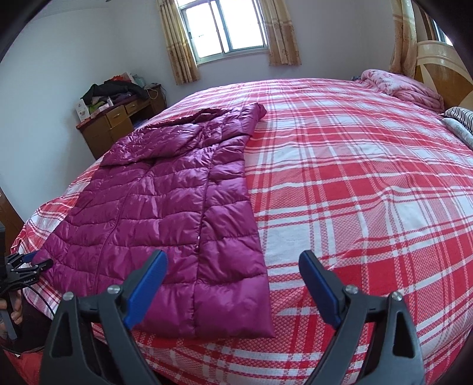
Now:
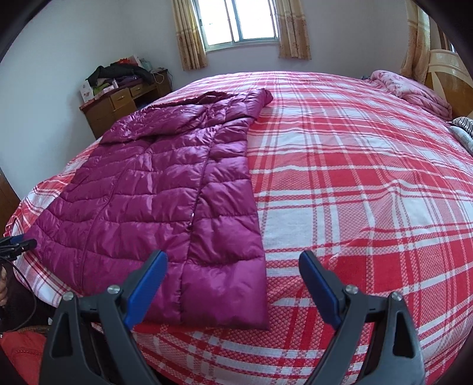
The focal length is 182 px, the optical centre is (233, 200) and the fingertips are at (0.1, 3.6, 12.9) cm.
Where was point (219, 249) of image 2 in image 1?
[225, 269]
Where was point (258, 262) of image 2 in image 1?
[261, 278]
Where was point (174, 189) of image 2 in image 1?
[179, 213]
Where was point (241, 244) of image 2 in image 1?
[244, 264]
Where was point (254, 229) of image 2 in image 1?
[256, 249]
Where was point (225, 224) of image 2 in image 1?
[229, 245]
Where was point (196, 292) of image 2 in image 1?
[207, 308]
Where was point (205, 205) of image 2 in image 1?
[210, 229]
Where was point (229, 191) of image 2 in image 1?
[230, 213]
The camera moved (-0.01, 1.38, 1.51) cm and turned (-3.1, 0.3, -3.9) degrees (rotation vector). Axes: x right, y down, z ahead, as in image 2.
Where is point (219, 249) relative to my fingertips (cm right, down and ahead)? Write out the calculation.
In image 1: (225, 269)
Lens distortion: small
Without the rotation = (225, 269) rotated by (3.1, -0.3, 3.9) degrees = (220, 257)
Parallax in y = 257 - 249 = 8 px, too small to triangulate
Depth by eye ≈ 15.7 cm
Right of the camera = (x - centre x) × depth / focal length = (219 - 233) × 15.7 / 182 = -1.2 cm
Down from the camera = (y - centre y) × depth / focal length = (249 - 200) × 15.7 / 182 = 4.2 cm
Offset = (right, down, depth) - fingertips = (-1.2, 4.2, 15.7) - (0.1, 3.6, 12.9) = (-1.3, 0.6, 2.8) cm
If I closed now, would that point be between the fingertips? no
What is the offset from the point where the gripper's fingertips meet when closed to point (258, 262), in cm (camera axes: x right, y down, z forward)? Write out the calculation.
In image 1: (261, 278)
Lens distortion: small
Without the rotation = (261, 278) rotated by (3.1, -0.3, 3.9) degrees = (255, 268)
Parallax in y = 268 - 262 = 6 px, too small to triangulate
Depth by eye ≈ 14.2 cm
Right of the camera ≈ 2.0 cm
Down from the camera ≈ 5.0 cm
Offset = (right, down, depth) - fingertips = (2.0, 5.0, 14.2) - (0.1, 3.6, 12.9) = (1.9, 1.4, 1.3) cm
If I closed now, would that point be between the fingertips? maybe
